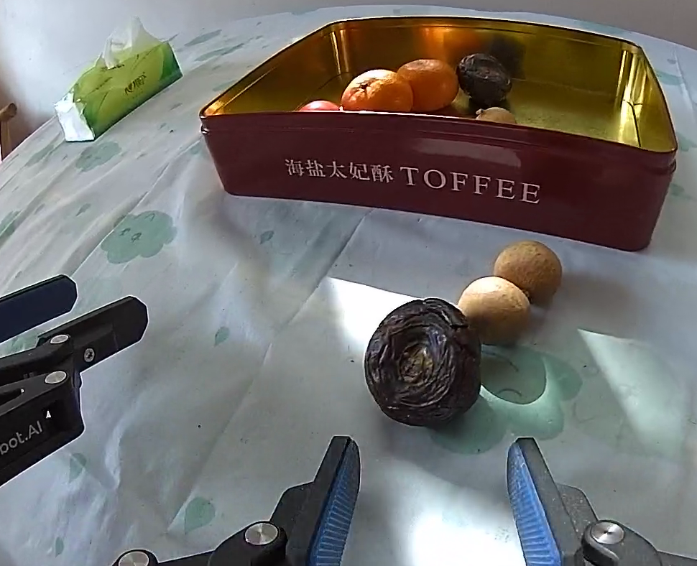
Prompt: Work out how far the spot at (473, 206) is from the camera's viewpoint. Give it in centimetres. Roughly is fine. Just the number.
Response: 19

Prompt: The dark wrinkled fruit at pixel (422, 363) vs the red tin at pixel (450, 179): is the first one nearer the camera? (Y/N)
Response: Y

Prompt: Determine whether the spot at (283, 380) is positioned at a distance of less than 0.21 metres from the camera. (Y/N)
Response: Y

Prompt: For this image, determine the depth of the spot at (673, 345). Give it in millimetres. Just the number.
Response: 131

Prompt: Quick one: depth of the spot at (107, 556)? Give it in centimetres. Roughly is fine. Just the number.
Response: 12

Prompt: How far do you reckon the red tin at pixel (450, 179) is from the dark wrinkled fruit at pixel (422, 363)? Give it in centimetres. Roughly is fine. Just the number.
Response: 9

